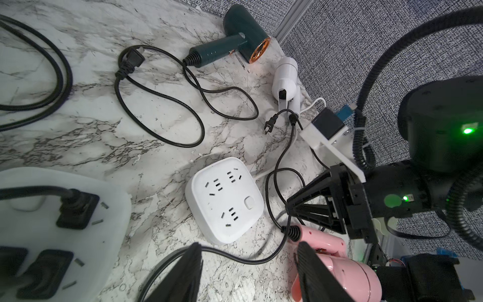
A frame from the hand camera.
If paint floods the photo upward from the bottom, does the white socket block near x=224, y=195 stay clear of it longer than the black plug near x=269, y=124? no
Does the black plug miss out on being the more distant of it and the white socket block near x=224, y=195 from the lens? no
